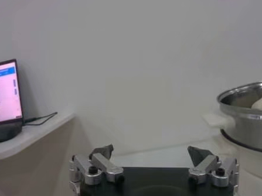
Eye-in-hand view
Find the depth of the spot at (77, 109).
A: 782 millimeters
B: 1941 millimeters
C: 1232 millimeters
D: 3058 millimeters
A
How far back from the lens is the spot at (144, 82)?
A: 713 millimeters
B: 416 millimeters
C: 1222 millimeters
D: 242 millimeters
A
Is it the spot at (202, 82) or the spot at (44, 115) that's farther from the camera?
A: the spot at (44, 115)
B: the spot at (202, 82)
A
